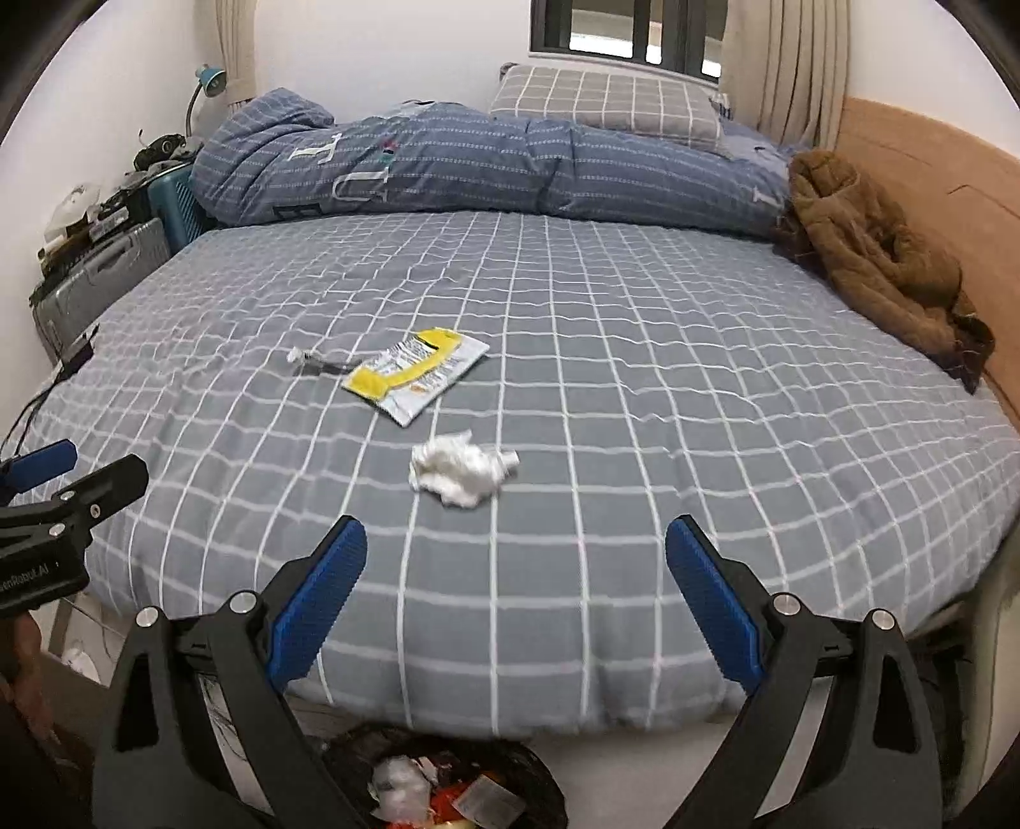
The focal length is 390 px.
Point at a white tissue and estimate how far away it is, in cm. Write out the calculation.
Position in the image: (451, 467)
Edge pixels: (414, 447), (499, 487)
Apparent size = √((499 - 414)² + (487 - 447)²) = 94 px
Physical size ≈ 5.6 cm
Distance = focal length × physical size / apparent size = 390 × 5.6 / 94 = 23.2 cm
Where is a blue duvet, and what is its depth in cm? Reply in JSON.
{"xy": [281, 159], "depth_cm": 71.1}
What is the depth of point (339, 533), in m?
0.098
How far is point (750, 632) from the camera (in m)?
0.060
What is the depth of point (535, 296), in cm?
45.4
